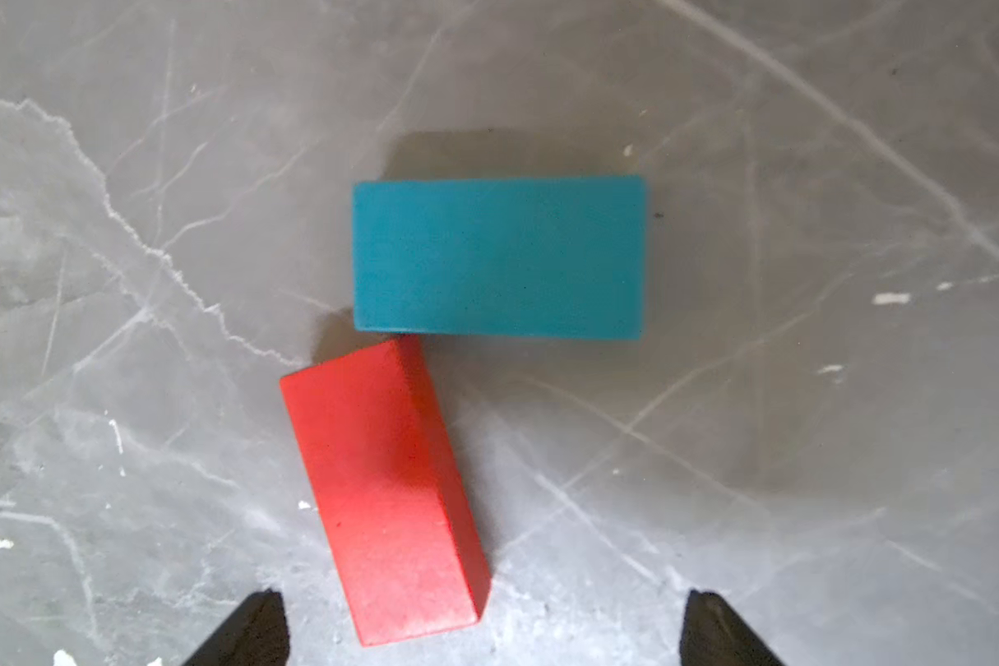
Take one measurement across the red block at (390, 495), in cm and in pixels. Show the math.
True size ≈ 5.9 cm
Endpoints: (347, 354), (433, 635)
Size in pixels = √((433 − 347)² + (635 − 354)²) = 294 px
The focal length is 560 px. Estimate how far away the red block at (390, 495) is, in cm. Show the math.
Distance from the camera = focal length × true size / size in pixels = 560 × 5.9 / 294 = 11.2 cm
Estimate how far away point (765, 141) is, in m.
0.113
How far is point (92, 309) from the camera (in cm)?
14.8
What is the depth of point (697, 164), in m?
0.116
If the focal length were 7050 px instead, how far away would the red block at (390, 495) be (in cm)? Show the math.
Distance from the camera = focal length × true size / size in pixels = 7050 × 5.9 / 294 = 141.5 cm
